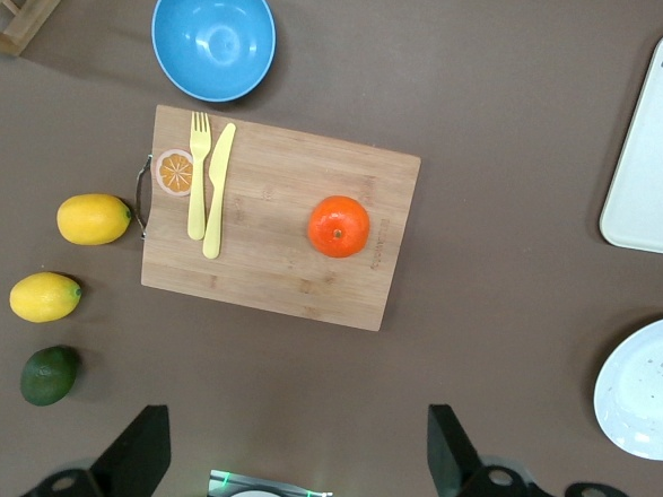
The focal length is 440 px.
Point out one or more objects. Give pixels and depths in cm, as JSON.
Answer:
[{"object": "lemons", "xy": [45, 297], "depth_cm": 54.5}]

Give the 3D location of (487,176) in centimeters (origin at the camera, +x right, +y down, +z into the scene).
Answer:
(19.6, -9.0, 55.0)

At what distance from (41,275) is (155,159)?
21.5 centimetres

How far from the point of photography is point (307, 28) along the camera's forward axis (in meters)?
0.511

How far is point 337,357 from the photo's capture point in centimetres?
61.7

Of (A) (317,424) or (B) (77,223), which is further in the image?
(A) (317,424)

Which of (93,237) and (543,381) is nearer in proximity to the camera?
(93,237)

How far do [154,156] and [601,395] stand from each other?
0.677 meters

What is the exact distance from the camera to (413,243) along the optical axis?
0.574 metres

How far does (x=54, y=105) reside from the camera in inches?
21.16

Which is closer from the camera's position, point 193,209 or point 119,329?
point 193,209

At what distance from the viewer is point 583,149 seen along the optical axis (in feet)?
1.771

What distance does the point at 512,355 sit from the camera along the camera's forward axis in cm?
61.2

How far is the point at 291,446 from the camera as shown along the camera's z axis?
65.6cm

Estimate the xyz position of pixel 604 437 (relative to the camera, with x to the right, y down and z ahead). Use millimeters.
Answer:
(403, 279, 643)

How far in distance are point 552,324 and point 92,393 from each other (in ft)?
2.194

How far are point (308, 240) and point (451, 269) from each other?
0.193 m

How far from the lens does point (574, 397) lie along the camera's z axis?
0.627 meters
